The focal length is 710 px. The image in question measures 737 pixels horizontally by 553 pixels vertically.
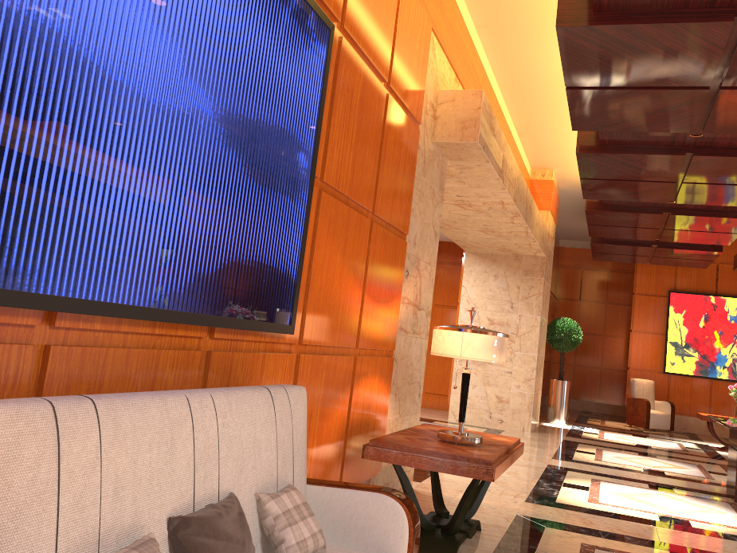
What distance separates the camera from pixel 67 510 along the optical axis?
5.15 ft

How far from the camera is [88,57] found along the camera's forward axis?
182 centimetres

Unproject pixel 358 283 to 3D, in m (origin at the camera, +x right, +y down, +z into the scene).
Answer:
(-0.05, 0.04, 4.05)

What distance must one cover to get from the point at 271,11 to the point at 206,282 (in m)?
1.09

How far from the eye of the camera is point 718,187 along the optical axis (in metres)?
7.87

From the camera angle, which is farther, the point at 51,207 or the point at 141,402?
the point at 141,402

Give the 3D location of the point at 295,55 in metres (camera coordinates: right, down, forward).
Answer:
(-0.31, -0.93, 2.93)

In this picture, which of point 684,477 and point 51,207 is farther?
point 684,477

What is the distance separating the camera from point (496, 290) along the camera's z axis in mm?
11366

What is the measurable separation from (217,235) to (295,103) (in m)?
0.79

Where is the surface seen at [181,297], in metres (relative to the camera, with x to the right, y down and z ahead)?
(-0.61, 0.07, 2.32)

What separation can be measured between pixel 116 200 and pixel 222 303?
0.69 metres

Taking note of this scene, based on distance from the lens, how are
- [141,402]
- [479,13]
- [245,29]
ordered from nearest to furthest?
[141,402] → [245,29] → [479,13]

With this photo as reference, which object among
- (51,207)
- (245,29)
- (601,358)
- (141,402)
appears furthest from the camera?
(601,358)

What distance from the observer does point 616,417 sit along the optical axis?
1647cm

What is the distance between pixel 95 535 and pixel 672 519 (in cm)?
528

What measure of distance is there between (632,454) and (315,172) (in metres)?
8.10

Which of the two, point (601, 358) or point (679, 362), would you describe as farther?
point (601, 358)

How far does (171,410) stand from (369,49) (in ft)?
8.42

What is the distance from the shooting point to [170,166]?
2201 millimetres

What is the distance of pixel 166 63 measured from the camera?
2.13 metres

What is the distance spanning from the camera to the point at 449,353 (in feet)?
13.4

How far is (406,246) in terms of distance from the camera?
490 cm
